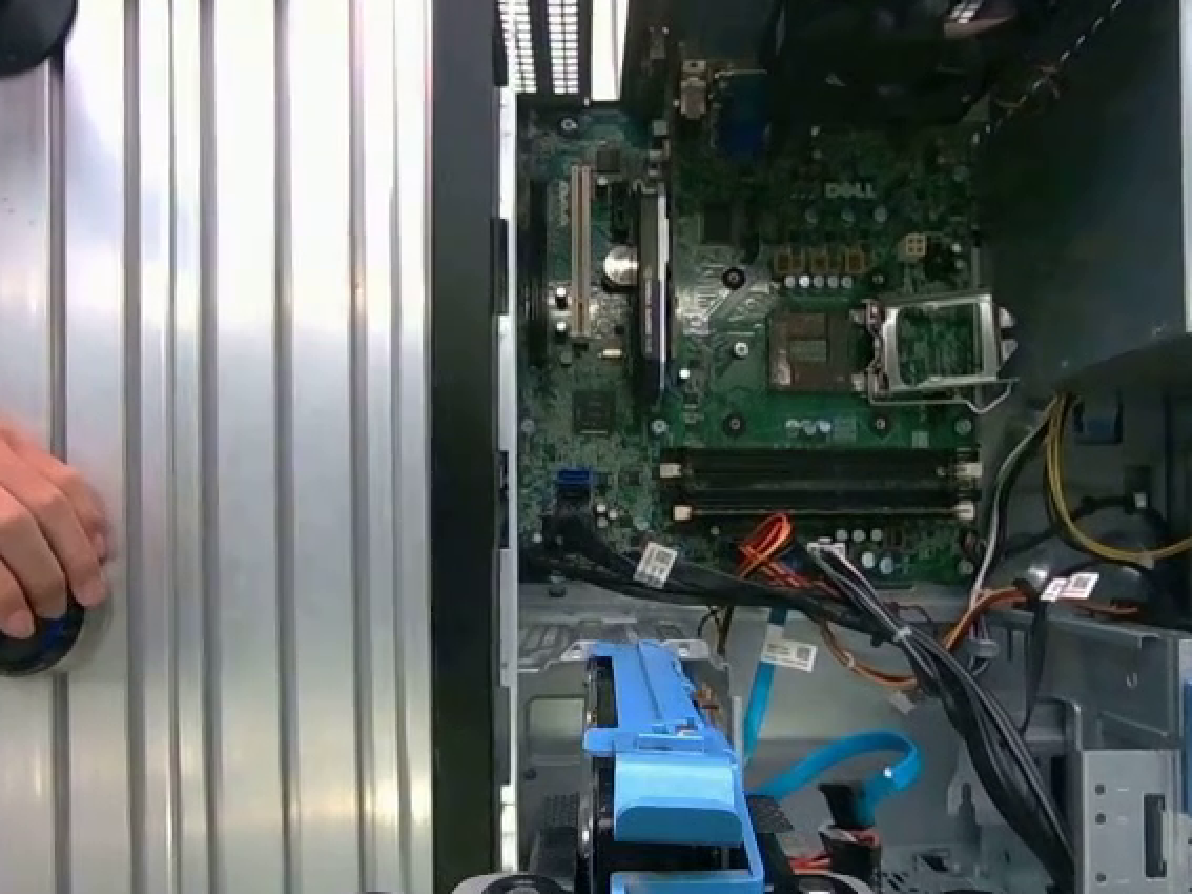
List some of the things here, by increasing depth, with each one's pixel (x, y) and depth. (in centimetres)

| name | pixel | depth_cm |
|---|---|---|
| blue plastic latch | [675, 781] | 11.8 |
| black cable bundle | [574, 550] | 37.3 |
| green motherboard | [696, 350] | 42.4 |

